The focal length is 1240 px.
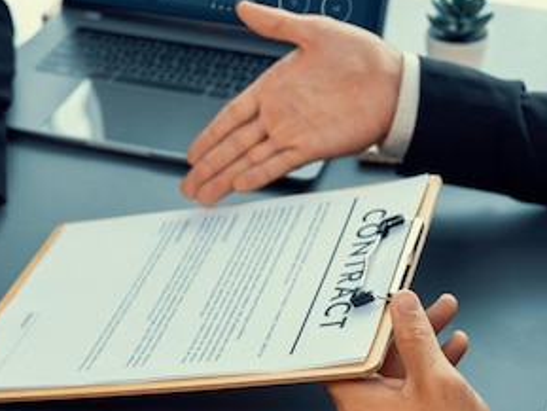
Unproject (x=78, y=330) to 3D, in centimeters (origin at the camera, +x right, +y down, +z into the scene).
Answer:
(-17, 11, 111)

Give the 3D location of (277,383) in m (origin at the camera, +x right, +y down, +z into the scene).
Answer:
(0.00, 0.14, 0.99)

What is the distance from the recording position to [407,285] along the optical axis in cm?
110

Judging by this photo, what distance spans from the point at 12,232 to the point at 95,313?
0.73 ft

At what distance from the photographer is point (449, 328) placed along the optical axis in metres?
1.17

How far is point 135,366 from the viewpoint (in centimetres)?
104

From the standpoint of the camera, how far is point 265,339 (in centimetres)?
104

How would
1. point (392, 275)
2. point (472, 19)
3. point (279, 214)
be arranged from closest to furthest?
1. point (392, 275)
2. point (279, 214)
3. point (472, 19)

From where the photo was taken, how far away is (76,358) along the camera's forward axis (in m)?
1.07

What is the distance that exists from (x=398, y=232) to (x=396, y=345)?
0.41 ft

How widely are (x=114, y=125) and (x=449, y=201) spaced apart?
1.31 ft

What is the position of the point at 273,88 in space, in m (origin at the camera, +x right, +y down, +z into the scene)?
(0.00, -0.13, 1.34)

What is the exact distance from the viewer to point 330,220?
1202 millimetres

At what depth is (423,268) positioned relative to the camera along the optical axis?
1.25 metres

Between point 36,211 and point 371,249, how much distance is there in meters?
0.41

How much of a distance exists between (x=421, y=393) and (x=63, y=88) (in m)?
0.72

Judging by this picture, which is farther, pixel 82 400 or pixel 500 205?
pixel 500 205

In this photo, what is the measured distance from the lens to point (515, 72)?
5.36 ft

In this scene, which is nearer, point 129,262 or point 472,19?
point 129,262

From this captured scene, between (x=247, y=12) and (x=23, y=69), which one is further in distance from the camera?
(x=23, y=69)

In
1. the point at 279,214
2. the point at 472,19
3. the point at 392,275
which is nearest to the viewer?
the point at 392,275

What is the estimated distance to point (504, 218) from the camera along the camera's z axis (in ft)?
4.40

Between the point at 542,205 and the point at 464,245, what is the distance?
0.12 metres
